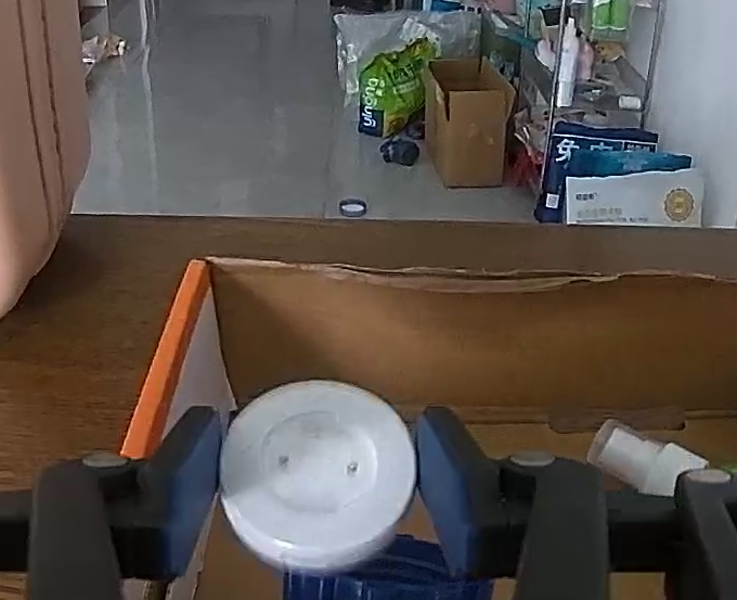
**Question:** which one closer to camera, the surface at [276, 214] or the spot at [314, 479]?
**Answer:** spot at [314, 479]

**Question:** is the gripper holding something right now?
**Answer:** yes, it is

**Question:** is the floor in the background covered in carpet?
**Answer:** no, it's smooth and shiny

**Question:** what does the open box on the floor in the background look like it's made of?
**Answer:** cardboard

